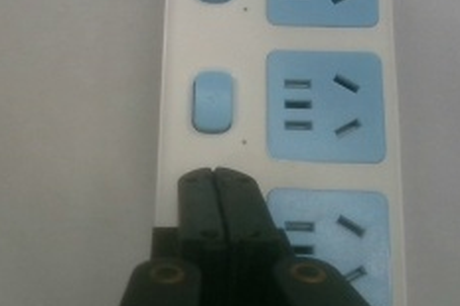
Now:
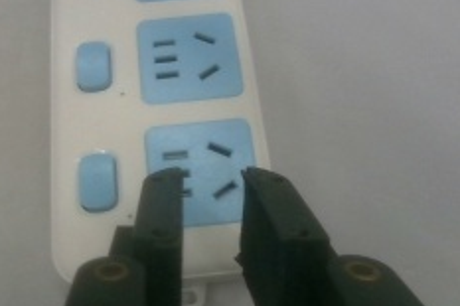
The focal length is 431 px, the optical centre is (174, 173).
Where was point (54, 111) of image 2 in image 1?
[163, 151]
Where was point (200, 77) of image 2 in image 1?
[336, 133]
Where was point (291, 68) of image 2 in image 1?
[420, 110]
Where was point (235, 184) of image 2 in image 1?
[365, 271]
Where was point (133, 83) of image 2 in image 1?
[257, 130]
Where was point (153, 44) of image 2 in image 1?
[284, 82]
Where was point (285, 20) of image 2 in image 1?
[421, 49]
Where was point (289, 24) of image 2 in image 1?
[425, 55]
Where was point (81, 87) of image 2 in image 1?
[197, 128]
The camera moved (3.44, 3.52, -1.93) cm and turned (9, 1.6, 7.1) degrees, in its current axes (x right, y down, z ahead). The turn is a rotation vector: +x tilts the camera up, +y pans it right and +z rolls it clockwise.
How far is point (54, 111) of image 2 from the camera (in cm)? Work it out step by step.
Same point in image 1: (163, 151)
Lens distortion: small
Without the rotation = (163, 151) rotated by (-9, -1.6, -7.1) degrees = (152, 221)
Disparity in y = 221 − 111 = 110 px
Pixels from centre = 221 − 173 = 48 px
Depth = (focal length × move down − pixels from centre × move ahead) / disparity = (431 × 3.52 − 48 × (-1.93)) / 110 = (1517.12 − (-92.64)) / 110 = 1609.76 / 110 = 14.6 cm
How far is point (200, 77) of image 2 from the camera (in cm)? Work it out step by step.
Same point in image 1: (336, 133)
Lens distortion: small
Without the rotation = (336, 133) rotated by (-9, -1.6, -7.1) degrees = (320, 182)
Disparity in x = 320 − 200 = 120 px
Pixels from centre = 320 − 174 = 146 px
Depth = (focal length × move right − pixels from centre × move ahead) / disparity = (431 × 3.44 − 146 × (-1.93)) / 120 = (1482.64 − (-281.78)) / 120 = 1764.42 / 120 = 14.7 cm
